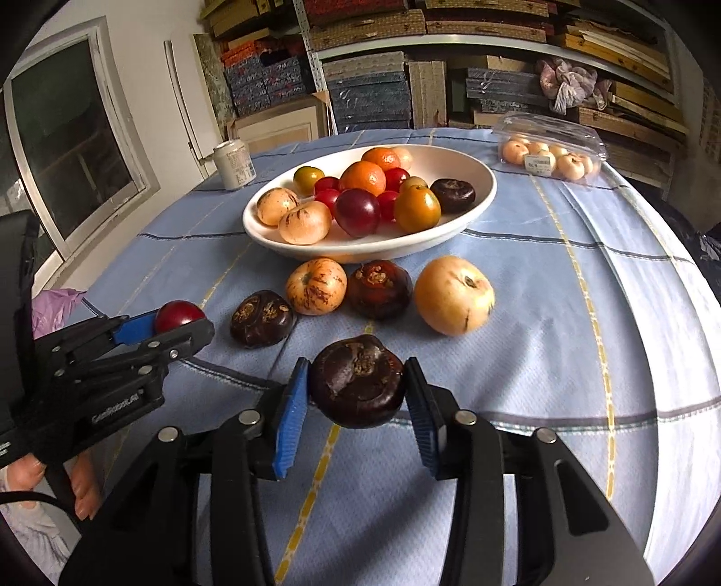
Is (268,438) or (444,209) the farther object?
(444,209)

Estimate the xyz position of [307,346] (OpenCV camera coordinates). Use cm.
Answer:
(-3.1, 3.2, 17.3)

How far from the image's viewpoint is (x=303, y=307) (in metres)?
0.173

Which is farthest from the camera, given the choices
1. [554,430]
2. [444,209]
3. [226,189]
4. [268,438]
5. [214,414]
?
[226,189]

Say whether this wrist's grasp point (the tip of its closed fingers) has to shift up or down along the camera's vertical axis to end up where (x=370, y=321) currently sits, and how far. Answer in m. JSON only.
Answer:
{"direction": "up", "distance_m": 0.020}

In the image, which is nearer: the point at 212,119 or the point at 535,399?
the point at 535,399

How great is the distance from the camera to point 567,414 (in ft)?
0.346

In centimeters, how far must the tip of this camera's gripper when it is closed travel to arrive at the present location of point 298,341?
6.2

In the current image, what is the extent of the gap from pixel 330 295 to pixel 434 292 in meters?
0.063

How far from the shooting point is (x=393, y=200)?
228 mm

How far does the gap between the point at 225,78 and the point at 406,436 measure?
6.286 ft

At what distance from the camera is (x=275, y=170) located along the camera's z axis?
47.0cm

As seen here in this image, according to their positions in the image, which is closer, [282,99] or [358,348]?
[358,348]

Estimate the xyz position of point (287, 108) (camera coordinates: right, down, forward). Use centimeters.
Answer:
(-35.1, -95.2, 114.0)

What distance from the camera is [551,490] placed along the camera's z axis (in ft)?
0.140

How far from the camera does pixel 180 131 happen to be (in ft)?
3.484

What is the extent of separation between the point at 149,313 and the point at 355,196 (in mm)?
182

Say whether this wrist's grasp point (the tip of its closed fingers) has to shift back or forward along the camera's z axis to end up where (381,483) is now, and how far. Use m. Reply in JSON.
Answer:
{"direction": "back", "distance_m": 0.021}

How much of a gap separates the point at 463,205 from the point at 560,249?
9.8cm

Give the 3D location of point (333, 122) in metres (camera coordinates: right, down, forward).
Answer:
(-0.116, -0.871, 1.187)

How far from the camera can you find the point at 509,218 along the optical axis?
234 mm

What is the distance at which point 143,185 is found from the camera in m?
1.036

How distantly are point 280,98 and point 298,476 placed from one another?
5.452 ft

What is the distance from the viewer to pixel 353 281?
17.9 cm

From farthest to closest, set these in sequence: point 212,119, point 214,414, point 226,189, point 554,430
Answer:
point 212,119 → point 226,189 → point 214,414 → point 554,430

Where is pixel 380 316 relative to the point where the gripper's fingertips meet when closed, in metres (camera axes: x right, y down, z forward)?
(0.014, -0.025, 0.040)

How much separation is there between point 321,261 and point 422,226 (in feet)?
0.275
